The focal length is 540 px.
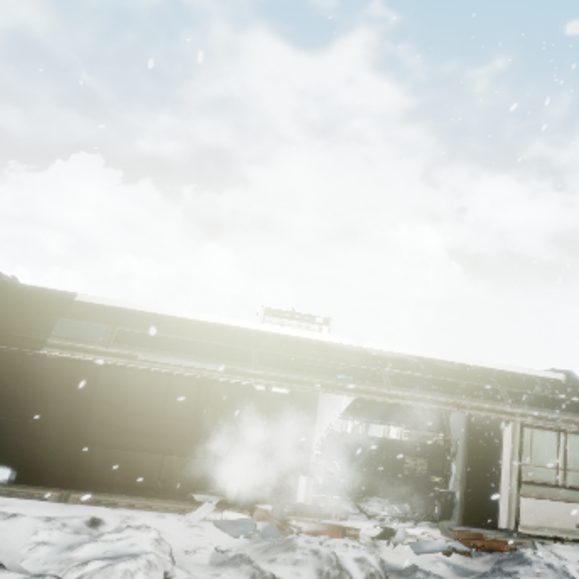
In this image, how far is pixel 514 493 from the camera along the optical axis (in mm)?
13984

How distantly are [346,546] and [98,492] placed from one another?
5294mm

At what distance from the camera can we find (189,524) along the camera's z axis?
11.0 m

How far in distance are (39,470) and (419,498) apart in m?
13.2

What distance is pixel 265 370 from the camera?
13.8m

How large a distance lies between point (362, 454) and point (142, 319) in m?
11.2

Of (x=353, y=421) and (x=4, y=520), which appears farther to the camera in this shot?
(x=353, y=421)

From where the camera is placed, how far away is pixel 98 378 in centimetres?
1240

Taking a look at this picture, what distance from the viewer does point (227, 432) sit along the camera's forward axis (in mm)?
12735

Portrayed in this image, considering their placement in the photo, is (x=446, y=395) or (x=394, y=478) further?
(x=394, y=478)

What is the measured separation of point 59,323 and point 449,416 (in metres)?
9.76

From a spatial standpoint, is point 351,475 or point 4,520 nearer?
point 4,520

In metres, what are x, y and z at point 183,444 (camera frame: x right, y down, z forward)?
(-2.42, 3.61, 12.51)

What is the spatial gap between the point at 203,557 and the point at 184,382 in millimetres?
4237

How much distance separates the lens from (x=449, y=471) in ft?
43.1

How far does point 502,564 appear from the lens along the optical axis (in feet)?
35.5

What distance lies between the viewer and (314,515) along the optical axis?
39.9 ft

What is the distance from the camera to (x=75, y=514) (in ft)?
34.5

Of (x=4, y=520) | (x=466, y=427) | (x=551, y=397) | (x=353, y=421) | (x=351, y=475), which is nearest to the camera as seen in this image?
(x=4, y=520)

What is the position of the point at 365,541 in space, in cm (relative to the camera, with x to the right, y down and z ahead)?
(165, 548, 1174)

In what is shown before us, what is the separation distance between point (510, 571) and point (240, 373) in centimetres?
709

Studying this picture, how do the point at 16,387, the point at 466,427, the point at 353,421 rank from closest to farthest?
the point at 16,387 → the point at 466,427 → the point at 353,421

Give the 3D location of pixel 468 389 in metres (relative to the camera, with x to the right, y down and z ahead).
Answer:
(6.68, 3.80, 20.04)
